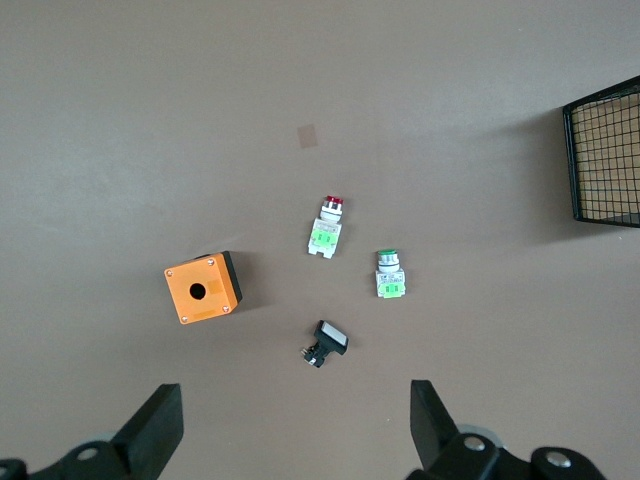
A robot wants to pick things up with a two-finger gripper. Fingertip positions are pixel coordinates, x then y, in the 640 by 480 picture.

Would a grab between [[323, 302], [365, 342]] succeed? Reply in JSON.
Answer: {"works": false, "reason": "misses"}

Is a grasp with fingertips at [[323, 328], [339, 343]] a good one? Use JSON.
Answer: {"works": false, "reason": "too_narrow"}

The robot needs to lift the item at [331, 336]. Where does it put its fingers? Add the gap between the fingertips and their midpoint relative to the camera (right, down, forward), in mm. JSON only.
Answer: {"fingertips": [[310, 316], [352, 354]], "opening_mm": 84, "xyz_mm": [12, 132, 559]}

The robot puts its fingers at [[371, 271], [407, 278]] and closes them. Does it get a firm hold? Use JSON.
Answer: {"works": true}

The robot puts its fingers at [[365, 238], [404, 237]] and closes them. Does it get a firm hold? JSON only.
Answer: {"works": false, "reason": "misses"}

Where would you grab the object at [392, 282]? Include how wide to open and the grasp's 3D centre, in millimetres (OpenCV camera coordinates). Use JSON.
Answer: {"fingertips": [[368, 273], [408, 271]], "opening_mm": 57, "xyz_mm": [92, 39, 545]}

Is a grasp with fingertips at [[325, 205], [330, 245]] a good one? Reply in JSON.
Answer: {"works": false, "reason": "too_narrow"}

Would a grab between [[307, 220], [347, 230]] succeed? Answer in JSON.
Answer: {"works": true}

